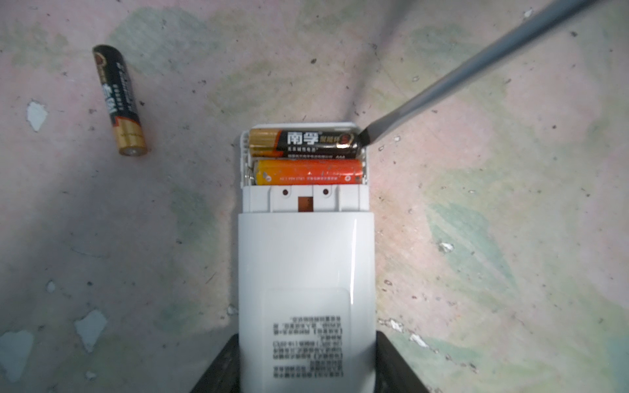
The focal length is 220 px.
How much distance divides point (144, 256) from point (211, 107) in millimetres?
70

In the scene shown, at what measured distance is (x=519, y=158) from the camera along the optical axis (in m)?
0.101

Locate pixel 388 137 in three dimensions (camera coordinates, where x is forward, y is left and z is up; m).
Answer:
(0.101, -0.038, 0.033)

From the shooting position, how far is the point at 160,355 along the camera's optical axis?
97 millimetres

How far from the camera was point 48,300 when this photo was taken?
0.098 metres

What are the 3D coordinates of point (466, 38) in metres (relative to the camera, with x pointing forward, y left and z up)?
(0.102, -0.074, 0.076)

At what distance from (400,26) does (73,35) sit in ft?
0.493

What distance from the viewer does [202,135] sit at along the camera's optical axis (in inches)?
3.95

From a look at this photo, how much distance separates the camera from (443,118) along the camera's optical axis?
10.1 centimetres

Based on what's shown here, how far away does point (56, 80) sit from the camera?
0.331 ft

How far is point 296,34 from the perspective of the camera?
4.02 inches

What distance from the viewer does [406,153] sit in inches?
3.96

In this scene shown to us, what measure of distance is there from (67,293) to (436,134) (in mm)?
179

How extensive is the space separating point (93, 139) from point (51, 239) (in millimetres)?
46
